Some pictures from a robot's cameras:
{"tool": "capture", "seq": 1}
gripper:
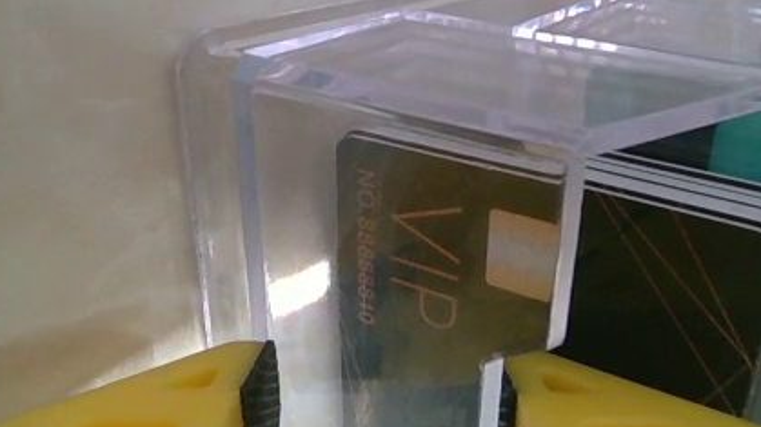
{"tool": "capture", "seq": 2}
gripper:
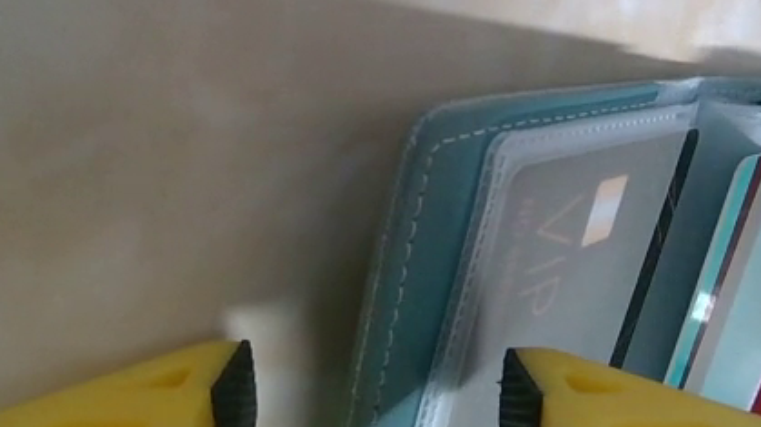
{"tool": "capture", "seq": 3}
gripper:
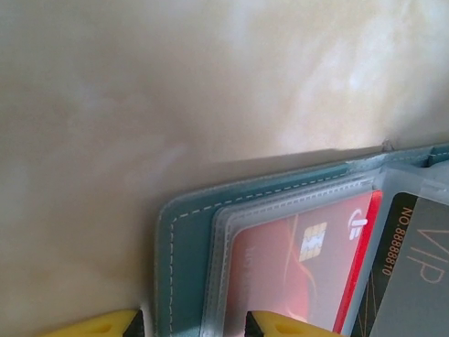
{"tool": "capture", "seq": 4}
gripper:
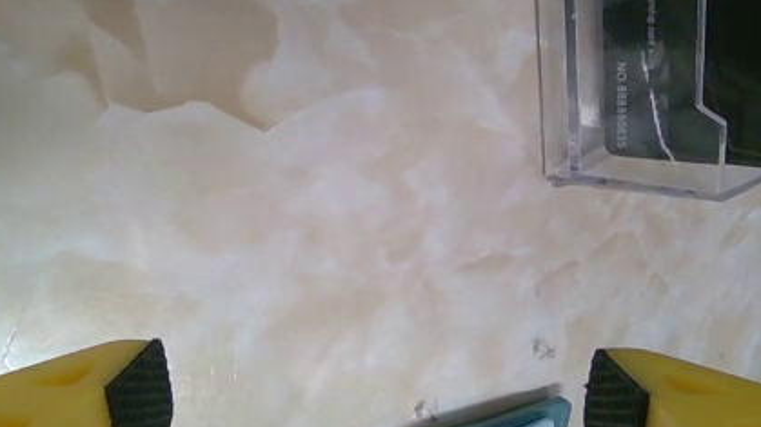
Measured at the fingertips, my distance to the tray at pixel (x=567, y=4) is 0.143 m.
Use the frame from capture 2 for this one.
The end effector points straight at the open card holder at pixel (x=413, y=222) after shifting 0.004 m to the right and 0.026 m up.
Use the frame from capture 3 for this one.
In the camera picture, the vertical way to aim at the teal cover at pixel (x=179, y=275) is up.
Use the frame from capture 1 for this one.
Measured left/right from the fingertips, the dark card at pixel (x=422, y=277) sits 0.006 m to the right.
